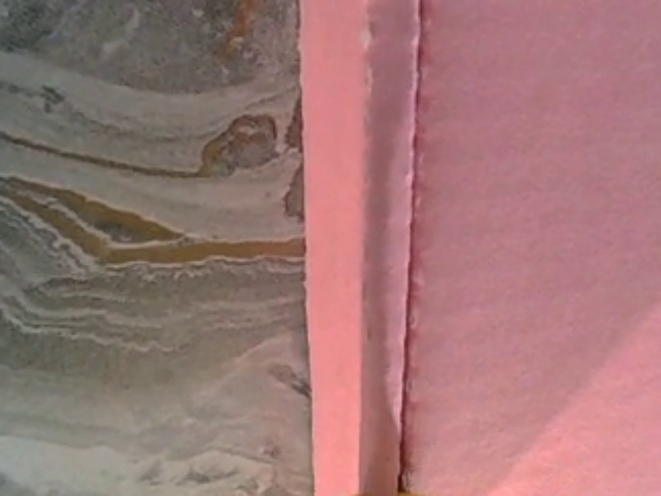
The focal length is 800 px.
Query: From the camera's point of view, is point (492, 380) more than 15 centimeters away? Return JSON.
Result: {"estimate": false}
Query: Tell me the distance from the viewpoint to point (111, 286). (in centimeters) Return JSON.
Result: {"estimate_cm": 10}
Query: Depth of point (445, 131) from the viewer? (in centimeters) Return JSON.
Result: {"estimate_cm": 8}
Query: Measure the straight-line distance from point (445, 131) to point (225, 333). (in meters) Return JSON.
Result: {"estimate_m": 0.04}
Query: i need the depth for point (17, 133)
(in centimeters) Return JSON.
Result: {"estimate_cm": 9}
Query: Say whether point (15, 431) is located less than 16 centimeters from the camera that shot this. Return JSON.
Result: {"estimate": true}
